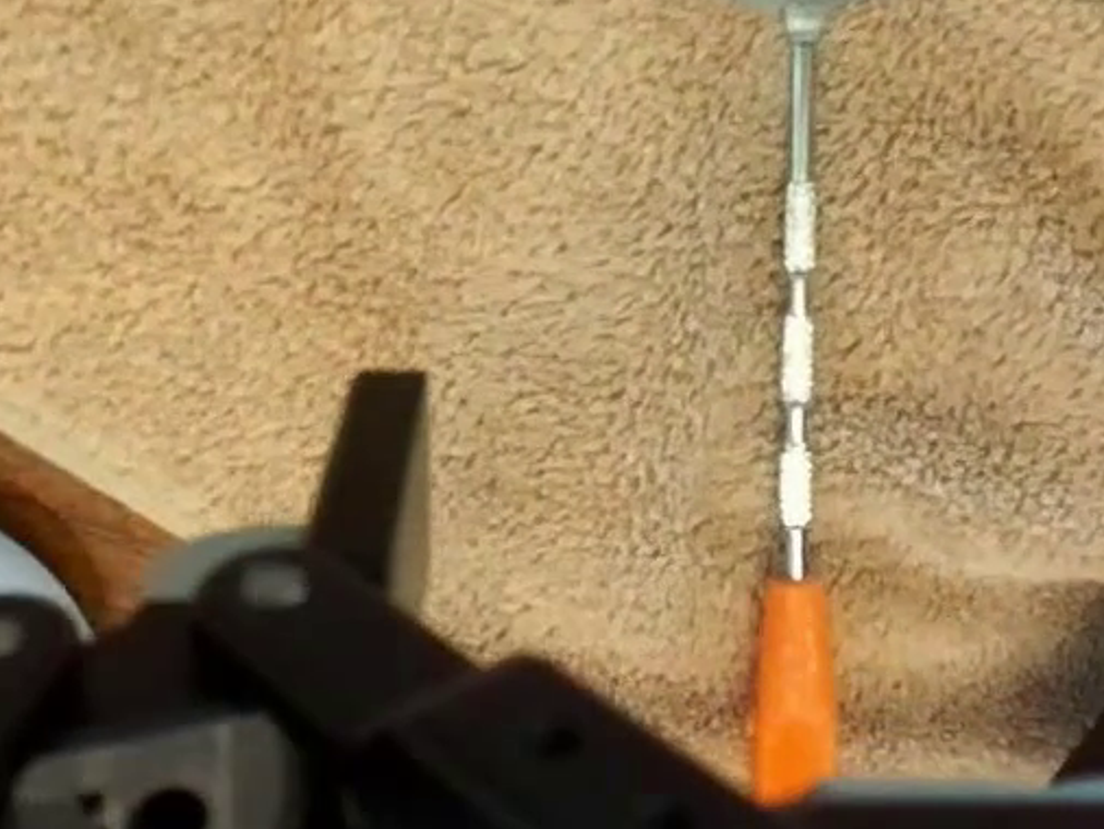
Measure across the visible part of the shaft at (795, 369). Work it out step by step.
Actual span: about 11.4 cm
Edge pixels: (792, 579), (801, 33)
Apparent span = sqrt((801 - 792)^2 + (579 - 33)^2) = 546 px
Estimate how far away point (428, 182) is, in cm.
30.0
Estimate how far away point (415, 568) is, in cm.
14.3
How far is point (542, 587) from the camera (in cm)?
33.3
